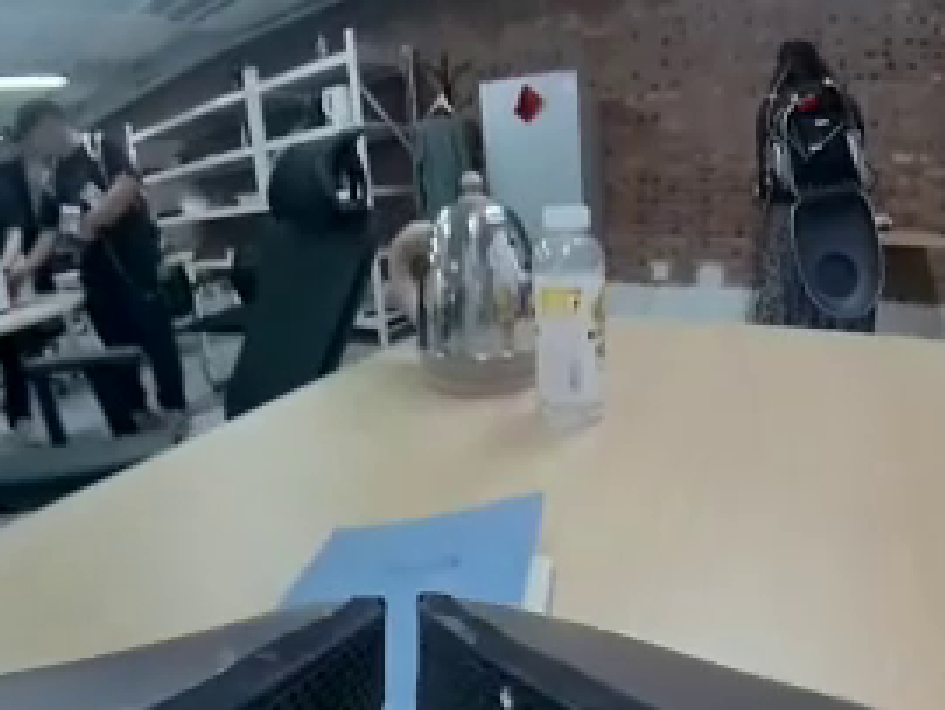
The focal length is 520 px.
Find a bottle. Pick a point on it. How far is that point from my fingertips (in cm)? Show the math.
Where the fingertips would meet: pixel (364, 598), depth ≈ 10.7 cm
Bottle: pixel (572, 271), depth ≈ 43.5 cm
Ahead = object depth - fingertip depth = 43.5 - 10.7 = 32.8 cm
Right of the fingertips ≈ 15.7 cm
Down from the fingertips ≈ -12.2 cm
Straight-line distance = √(ahead² + right² + down²) = √(32.8² + 15.7² + (-12.2)²) = 38.4 cm
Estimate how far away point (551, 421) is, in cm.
47.8
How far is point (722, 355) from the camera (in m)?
0.60
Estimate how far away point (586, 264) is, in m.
0.43
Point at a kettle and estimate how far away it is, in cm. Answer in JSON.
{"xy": [481, 327], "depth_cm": 56.1}
